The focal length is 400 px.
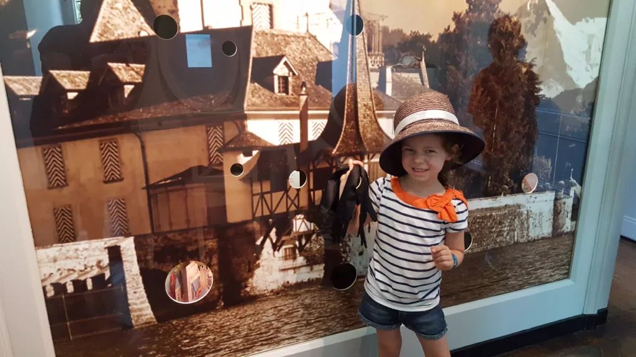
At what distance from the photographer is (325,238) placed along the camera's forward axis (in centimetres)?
111

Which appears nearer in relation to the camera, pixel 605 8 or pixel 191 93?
pixel 191 93

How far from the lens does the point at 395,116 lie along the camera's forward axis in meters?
0.92

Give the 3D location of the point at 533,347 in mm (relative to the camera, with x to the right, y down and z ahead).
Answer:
(770, 606, 1445)

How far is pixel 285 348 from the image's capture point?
1.14 meters

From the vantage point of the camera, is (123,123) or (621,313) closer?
(123,123)

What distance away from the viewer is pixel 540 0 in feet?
3.78

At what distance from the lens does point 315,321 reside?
3.80 feet

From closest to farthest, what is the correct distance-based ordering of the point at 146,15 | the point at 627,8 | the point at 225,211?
the point at 146,15 → the point at 225,211 → the point at 627,8

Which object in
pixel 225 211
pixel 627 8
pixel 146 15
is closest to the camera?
pixel 146 15

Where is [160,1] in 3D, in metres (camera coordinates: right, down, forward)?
(-0.33, -0.37, 0.84)

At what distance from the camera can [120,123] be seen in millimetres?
877

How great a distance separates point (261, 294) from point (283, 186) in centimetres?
30

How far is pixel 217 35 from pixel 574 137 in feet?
3.82

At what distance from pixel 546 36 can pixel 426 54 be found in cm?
42

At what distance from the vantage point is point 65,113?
0.84 m

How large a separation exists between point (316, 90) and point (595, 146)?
0.99m

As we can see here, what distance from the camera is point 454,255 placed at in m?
0.90

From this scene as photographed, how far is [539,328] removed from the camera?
1.45m

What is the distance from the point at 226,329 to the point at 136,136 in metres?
0.55

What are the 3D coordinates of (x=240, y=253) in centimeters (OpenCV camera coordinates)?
(-20, 19, 104)

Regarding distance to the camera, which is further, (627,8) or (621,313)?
(621,313)

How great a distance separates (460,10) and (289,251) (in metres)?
0.79
